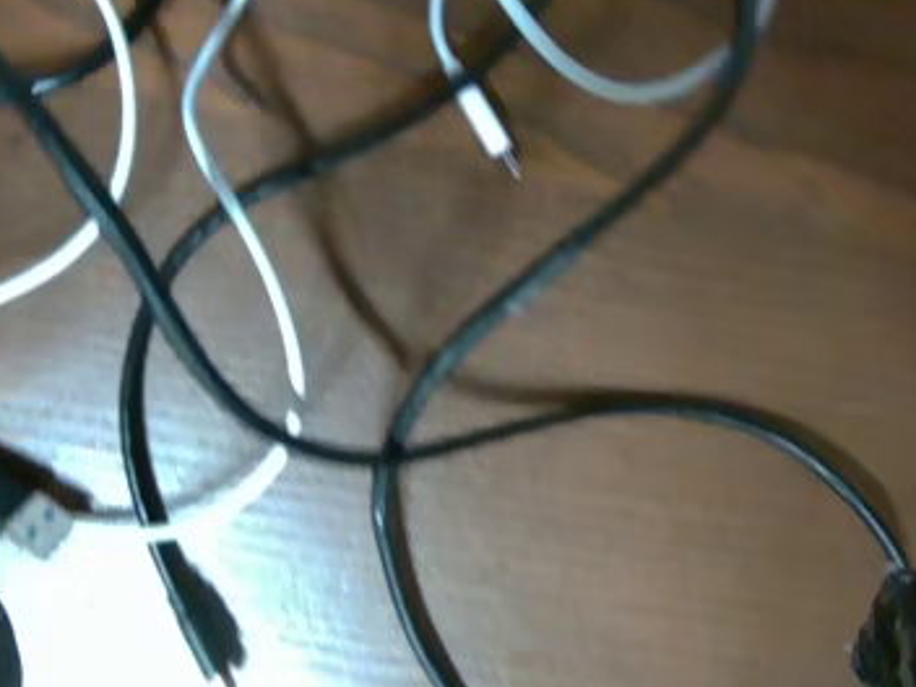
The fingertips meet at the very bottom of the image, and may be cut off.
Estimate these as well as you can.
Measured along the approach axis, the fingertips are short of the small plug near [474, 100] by fifteen centimetres.
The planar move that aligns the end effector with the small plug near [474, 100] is one centimetre right and four centimetres up.
